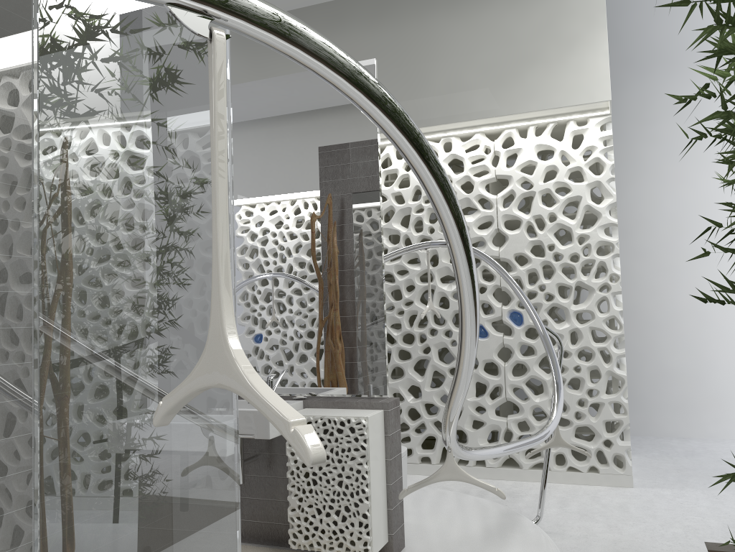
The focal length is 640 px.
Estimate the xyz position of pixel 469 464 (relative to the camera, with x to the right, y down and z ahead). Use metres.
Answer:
(0.91, 1.69, 5.71)

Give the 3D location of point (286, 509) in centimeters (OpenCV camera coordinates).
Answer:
(-47, 136, 371)

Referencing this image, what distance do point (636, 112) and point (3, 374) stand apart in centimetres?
751

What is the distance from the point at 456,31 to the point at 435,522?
3.98 metres

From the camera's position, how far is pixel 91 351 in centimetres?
155

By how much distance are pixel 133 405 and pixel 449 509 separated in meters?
3.16

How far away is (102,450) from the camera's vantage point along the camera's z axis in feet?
5.13

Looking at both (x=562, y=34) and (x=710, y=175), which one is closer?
(x=562, y=34)

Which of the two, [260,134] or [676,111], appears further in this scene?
[676,111]

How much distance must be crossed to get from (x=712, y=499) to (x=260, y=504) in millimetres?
3447

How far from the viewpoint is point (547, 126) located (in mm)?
5635

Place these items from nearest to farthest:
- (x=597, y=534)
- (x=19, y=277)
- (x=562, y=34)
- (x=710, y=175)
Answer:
(x=19, y=277) < (x=597, y=534) < (x=562, y=34) < (x=710, y=175)

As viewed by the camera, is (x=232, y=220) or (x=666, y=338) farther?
(x=666, y=338)

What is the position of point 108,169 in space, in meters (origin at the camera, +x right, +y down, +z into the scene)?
(-0.66, -0.27, 1.63)

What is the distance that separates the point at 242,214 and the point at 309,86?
35.4 inches

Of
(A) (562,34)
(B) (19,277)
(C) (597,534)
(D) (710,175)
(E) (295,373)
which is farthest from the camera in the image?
(D) (710,175)

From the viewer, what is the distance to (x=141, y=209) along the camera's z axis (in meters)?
1.74

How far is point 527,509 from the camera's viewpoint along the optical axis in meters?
4.75

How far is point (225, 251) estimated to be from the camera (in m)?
0.86

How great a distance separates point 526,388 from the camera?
220 inches

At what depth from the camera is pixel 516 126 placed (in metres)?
5.65

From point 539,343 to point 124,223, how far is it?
176 inches

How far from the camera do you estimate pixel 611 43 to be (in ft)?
24.9
